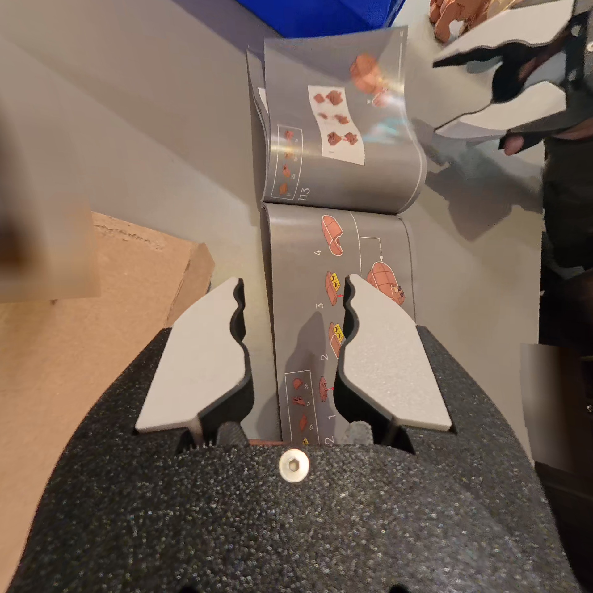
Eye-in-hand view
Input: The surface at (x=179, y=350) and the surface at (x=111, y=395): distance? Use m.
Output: 0.021
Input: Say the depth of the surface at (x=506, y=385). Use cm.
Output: 22.7
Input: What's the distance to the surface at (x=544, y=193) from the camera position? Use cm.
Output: 34.7
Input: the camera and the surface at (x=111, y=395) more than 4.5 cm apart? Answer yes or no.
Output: Yes
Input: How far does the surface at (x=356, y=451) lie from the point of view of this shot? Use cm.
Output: 5.2
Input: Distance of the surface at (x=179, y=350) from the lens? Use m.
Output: 0.081
